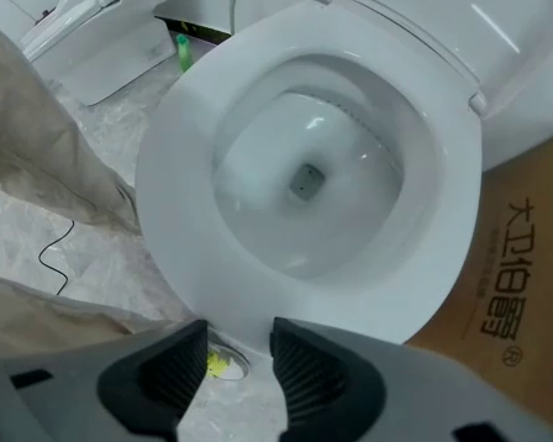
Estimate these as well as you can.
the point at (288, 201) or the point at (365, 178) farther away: the point at (288, 201)
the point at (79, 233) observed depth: 0.452m
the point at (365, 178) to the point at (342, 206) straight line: 0.075m
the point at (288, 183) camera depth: 0.452m
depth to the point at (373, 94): 0.274m
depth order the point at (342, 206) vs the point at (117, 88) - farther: the point at (117, 88)
